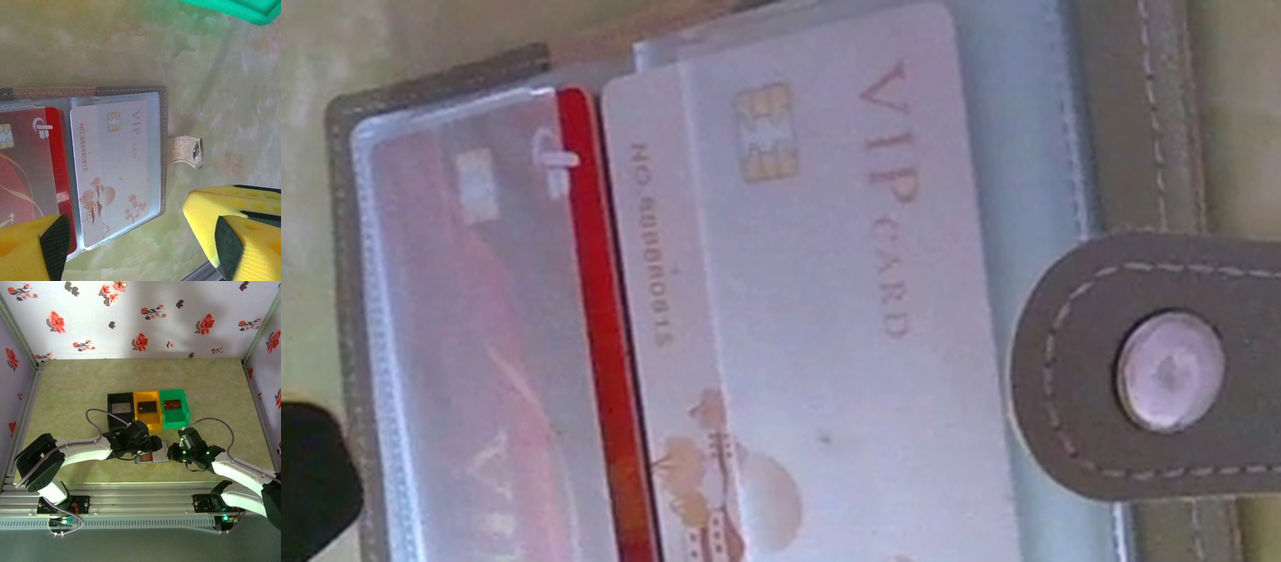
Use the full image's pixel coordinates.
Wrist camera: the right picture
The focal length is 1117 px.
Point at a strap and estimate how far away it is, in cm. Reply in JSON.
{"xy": [1254, 360], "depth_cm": 9.5}
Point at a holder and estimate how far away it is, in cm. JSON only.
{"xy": [1168, 60], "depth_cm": 11.6}
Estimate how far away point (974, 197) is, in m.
0.123
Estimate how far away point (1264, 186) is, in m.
0.113
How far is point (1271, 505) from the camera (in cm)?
11.5
